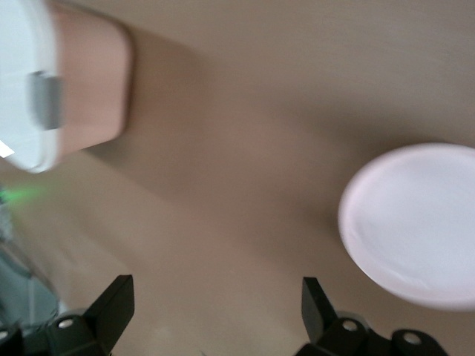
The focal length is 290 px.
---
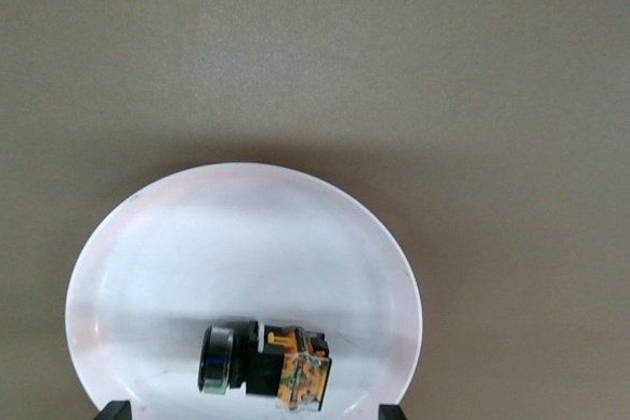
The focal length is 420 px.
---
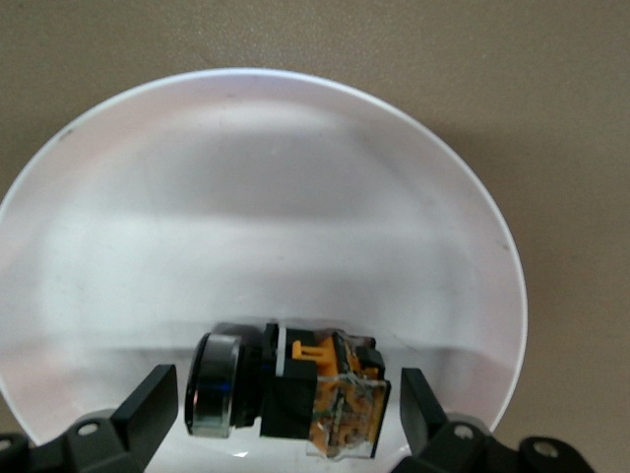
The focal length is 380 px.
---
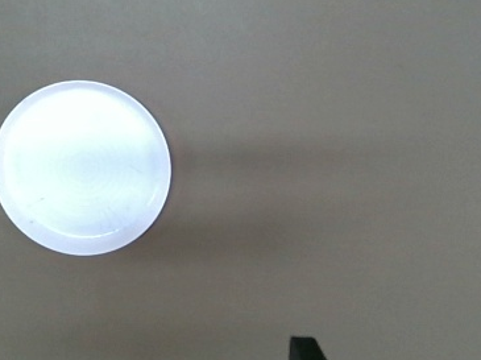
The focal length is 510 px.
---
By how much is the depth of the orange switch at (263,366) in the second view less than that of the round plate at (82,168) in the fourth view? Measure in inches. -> 13.1 in
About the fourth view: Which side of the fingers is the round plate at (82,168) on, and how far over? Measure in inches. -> left by 3.4 in
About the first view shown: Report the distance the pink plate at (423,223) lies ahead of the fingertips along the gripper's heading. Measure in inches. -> 6.1 in
